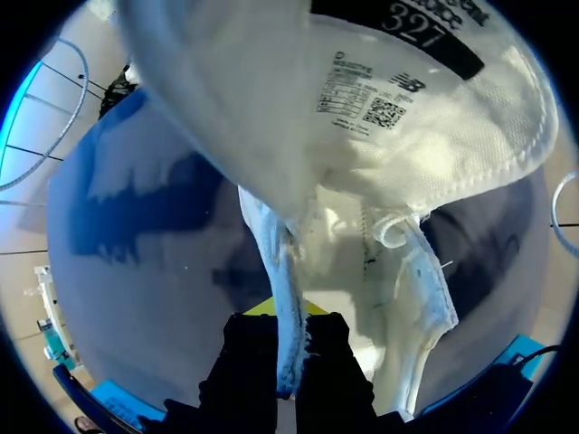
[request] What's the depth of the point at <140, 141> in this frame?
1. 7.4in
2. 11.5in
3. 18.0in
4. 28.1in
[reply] 1
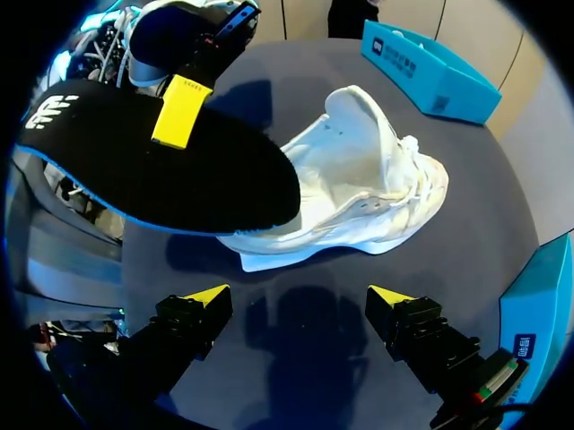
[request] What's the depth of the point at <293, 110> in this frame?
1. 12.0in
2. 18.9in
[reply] 1
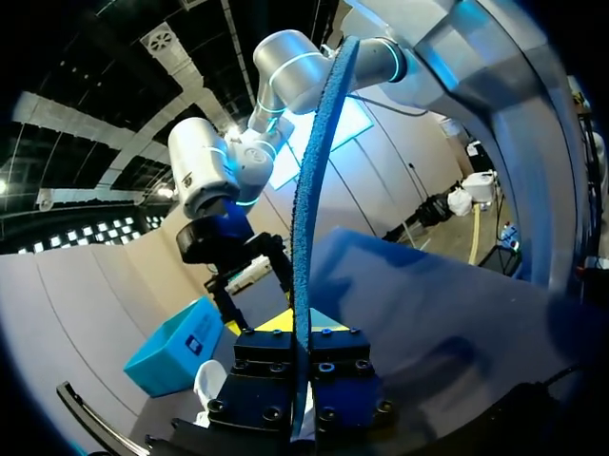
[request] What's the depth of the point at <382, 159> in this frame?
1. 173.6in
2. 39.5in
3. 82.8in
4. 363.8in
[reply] 3
